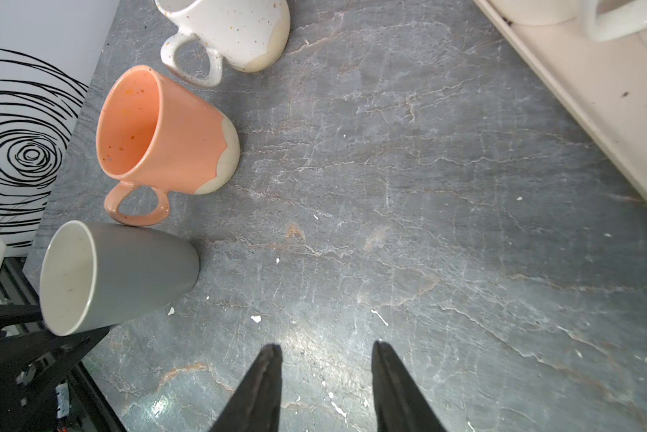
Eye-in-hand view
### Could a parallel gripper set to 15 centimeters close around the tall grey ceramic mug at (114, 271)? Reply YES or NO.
YES

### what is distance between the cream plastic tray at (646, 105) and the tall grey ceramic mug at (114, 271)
Approx. 35.9 centimeters

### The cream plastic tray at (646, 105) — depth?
Approx. 15.7 centimeters

